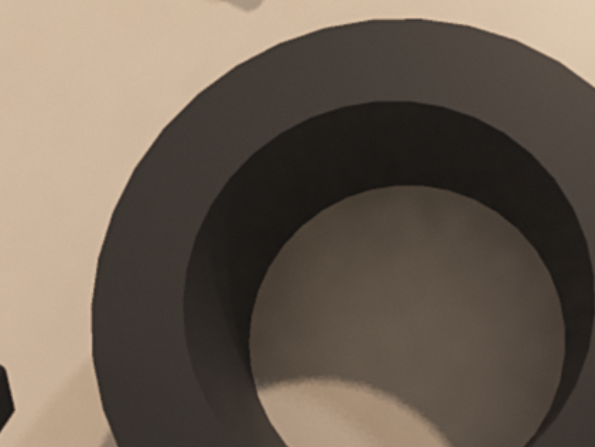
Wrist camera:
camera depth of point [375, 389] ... 19 cm.
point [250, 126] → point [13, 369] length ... 10 cm.
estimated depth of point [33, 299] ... 22 cm.
